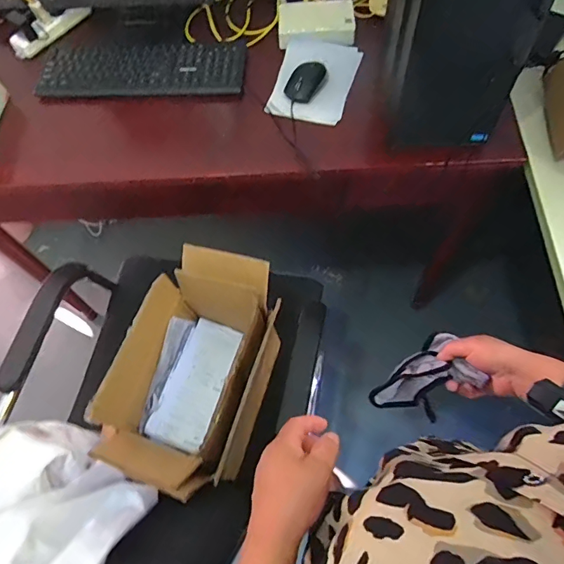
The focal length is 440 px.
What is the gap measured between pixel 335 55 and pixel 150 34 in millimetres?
398

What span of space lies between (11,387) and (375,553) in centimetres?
73.3

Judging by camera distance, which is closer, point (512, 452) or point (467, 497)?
point (467, 497)

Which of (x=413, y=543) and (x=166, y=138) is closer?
(x=413, y=543)

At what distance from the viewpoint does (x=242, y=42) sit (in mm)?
928

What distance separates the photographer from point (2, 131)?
895 millimetres

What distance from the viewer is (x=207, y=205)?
34.45 inches

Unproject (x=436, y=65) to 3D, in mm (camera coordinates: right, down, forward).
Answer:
(236, -329, 670)

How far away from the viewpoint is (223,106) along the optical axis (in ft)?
2.887

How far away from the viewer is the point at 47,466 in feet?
1.654

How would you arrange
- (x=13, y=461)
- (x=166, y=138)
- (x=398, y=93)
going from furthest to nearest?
(x=166, y=138), (x=398, y=93), (x=13, y=461)

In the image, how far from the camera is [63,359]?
143.9cm

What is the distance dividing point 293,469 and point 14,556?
10.50 inches

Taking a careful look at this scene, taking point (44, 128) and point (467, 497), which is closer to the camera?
point (467, 497)

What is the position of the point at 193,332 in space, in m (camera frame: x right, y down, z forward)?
(-0.173, 0.099, 0.859)

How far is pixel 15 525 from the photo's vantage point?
41.9 centimetres

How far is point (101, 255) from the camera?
1.616m

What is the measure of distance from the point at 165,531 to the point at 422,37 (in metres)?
0.782

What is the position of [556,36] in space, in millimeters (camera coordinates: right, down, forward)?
(530, -474, 850)

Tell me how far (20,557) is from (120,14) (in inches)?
38.63

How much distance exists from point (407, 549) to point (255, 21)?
1039mm

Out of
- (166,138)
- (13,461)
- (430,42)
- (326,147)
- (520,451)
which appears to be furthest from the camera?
(166,138)

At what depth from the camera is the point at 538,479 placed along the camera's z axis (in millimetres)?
264
